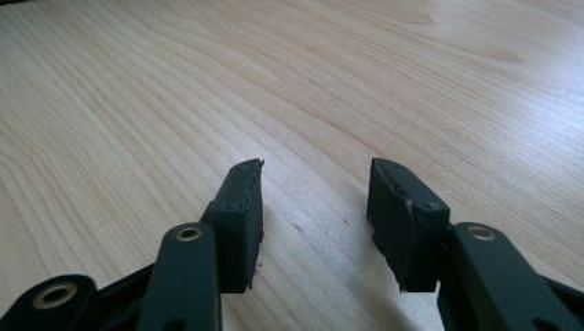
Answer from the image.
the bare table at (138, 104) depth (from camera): 14.9 cm
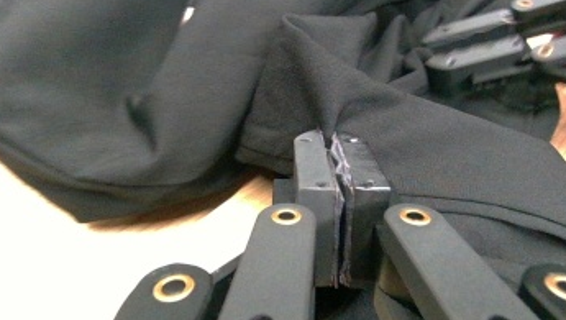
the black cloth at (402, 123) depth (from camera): 12.8 cm
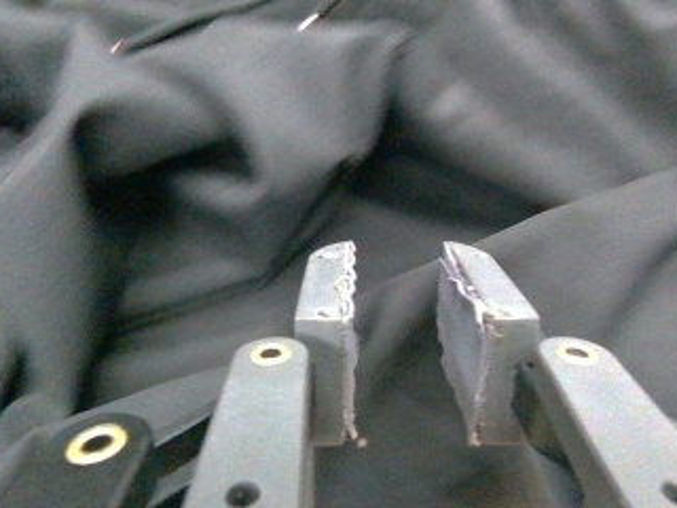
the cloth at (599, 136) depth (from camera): 17.1 cm
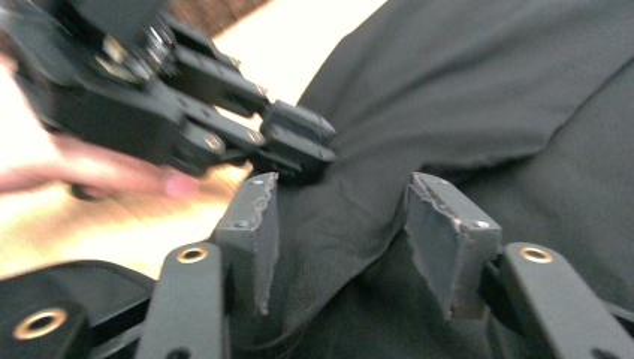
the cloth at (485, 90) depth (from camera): 21.5 cm
